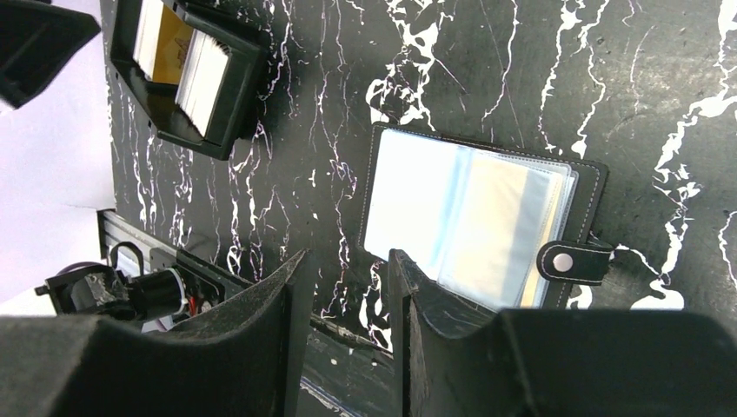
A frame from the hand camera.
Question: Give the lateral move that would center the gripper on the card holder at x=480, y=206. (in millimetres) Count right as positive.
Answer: 79

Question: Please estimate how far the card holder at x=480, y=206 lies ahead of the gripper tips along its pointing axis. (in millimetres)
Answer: 72

